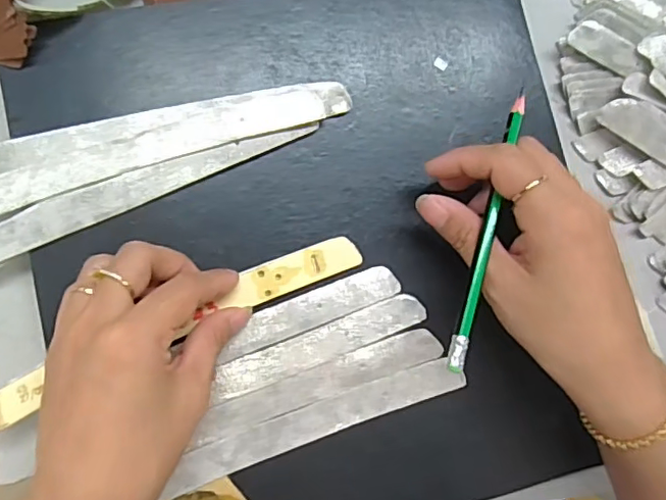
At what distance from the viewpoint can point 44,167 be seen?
11.46 inches

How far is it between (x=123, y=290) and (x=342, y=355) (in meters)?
0.123

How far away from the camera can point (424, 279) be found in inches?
12.84

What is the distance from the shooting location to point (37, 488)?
23.9cm

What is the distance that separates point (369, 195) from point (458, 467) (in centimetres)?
16.0

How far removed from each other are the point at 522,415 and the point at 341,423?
10.1cm

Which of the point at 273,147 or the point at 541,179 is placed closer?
the point at 541,179

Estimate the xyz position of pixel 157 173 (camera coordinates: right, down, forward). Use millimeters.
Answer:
(-94, -41, 301)

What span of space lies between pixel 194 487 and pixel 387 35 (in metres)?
0.269

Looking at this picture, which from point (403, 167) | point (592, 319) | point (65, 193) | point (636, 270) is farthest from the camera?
point (636, 270)

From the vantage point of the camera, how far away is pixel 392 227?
0.325 meters

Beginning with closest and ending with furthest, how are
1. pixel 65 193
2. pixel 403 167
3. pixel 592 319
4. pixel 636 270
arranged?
pixel 592 319 → pixel 65 193 → pixel 403 167 → pixel 636 270

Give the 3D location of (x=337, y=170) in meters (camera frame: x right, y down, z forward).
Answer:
(0.002, -0.045, 0.320)

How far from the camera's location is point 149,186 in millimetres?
301

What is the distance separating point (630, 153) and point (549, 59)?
76 mm

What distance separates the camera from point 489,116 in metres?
0.333

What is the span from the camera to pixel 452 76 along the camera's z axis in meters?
0.331

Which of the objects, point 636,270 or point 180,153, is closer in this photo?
point 180,153

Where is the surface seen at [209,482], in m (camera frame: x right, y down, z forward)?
(-0.065, 0.121, 0.307)

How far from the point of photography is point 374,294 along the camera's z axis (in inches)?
12.61

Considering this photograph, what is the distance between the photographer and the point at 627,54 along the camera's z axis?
350 mm

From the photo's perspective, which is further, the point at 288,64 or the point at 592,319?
the point at 288,64

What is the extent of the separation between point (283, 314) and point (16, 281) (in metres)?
0.151
